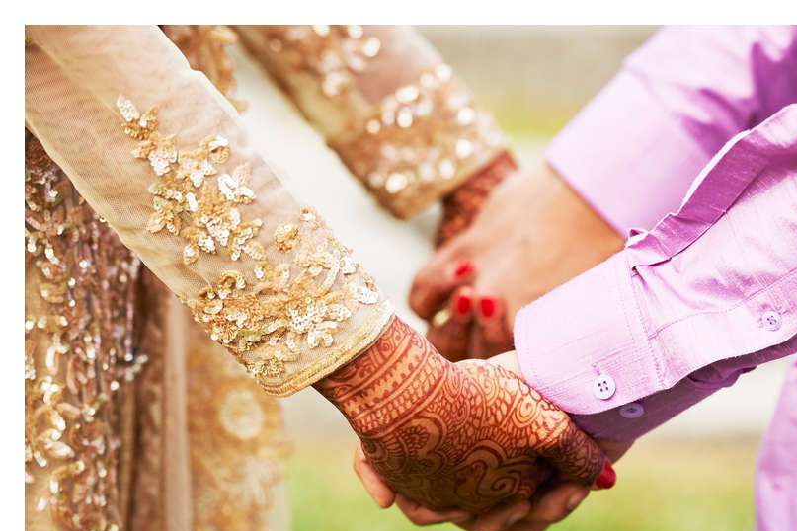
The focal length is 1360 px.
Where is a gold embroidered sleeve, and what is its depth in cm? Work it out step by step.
Location: (200, 201)
Edge pixels: (40, 30), (346, 361)
Span in the image = √((346 - 40)² + (361 - 30)²) = 451 px
Physical span ≈ 24.0 cm
Depth = focal length · physical span / span in the image = 1360 · 24.0 / 451 = 72.4 cm
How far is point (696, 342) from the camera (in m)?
0.776
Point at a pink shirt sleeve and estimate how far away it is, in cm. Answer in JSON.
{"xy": [743, 255], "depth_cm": 77.6}
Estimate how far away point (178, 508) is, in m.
0.924
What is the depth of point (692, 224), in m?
0.795
